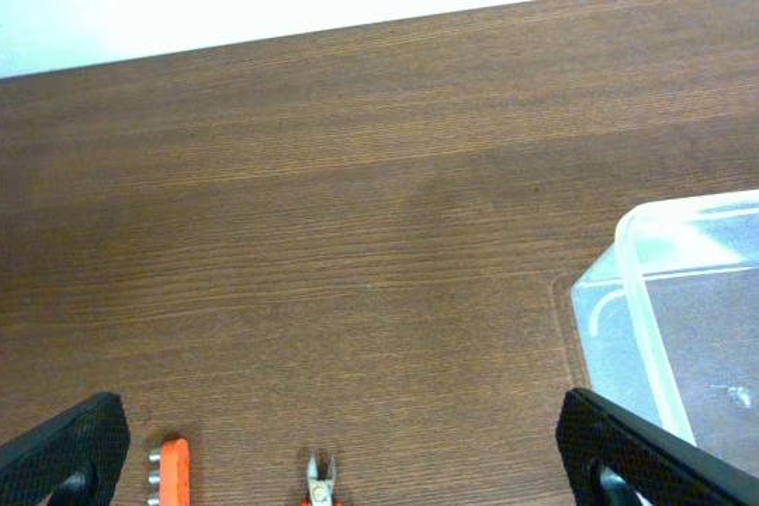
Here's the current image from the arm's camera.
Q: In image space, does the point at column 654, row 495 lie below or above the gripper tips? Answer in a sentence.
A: The point at column 654, row 495 appears below the gripper tips in the picture.
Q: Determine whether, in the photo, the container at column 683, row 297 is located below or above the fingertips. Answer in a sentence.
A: The container at column 683, row 297 appears above the fingertips in the photo.
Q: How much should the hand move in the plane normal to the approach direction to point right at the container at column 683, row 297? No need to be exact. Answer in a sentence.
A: The sideways and vertical offset from the gripper's axis to the container at column 683, row 297 is 22 cm right and 8 cm down.
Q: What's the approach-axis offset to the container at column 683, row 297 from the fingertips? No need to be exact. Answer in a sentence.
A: The axial distance from the jaws to the container is 18 cm.
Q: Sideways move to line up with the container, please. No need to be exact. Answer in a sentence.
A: The left/right displacement of the container relative to the tool tip is 22 cm right.
